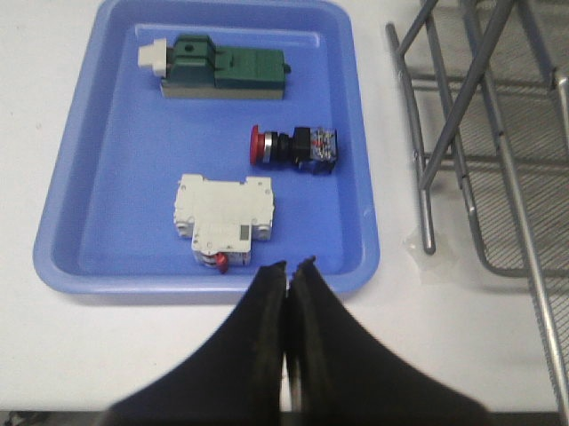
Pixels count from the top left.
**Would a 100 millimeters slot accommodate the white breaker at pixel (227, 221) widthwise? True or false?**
True

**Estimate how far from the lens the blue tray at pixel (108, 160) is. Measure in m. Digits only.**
0.380

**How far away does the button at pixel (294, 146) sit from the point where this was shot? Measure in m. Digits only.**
0.380

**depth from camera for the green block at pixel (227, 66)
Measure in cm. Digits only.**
41.1

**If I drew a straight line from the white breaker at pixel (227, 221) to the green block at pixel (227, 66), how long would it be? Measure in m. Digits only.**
0.161

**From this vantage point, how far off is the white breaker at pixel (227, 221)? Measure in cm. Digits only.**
33.4

